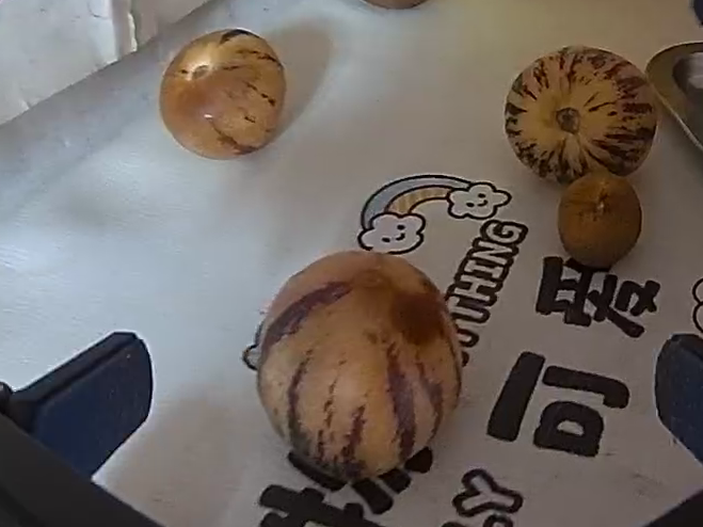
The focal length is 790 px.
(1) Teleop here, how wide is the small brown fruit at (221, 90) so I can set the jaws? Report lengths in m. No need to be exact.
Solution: 0.05 m or so.
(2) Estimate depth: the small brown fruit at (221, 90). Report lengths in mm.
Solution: Roughly 275 mm from the viewpoint.
